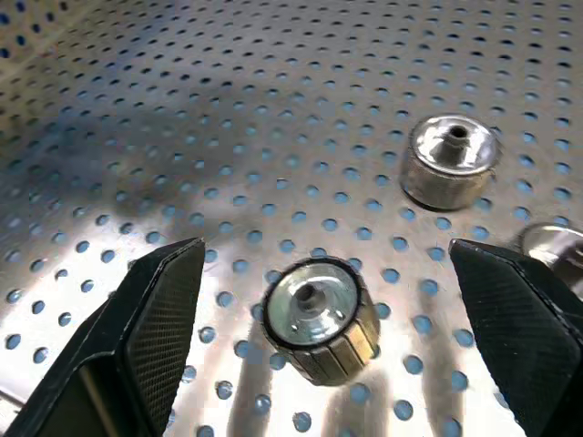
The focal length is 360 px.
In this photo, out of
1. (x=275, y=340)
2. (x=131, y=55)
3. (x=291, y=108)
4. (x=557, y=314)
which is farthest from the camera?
(x=131, y=55)

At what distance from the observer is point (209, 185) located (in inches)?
7.05

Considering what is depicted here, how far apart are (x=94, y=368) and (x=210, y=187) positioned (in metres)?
0.13

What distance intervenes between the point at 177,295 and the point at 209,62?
0.644 feet

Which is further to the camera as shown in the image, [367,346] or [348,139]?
[348,139]

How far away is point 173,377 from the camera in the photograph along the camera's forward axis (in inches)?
2.98

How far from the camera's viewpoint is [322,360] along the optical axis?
0.12 metres

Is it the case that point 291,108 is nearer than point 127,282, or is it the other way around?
point 127,282

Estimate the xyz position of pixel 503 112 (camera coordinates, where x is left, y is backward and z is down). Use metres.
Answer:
(-0.111, -0.182, -0.054)

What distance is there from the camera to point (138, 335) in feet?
0.20

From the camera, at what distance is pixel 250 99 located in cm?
21.0

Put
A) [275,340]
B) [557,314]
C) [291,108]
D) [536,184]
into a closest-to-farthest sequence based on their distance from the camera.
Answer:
[557,314], [275,340], [536,184], [291,108]

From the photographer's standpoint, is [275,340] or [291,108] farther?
[291,108]

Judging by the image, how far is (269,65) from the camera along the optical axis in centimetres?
22.5

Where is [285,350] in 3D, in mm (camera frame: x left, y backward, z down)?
(0, -118, 43)

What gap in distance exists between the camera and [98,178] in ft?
0.62

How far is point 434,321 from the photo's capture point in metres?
0.13

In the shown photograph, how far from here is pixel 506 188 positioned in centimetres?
15.8

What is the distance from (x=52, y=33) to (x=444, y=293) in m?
0.32

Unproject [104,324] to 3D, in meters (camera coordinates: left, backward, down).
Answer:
(0.032, -0.062, 0.018)

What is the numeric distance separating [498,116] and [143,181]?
184 millimetres

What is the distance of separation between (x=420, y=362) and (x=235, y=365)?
0.216ft

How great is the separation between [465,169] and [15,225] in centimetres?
21.1
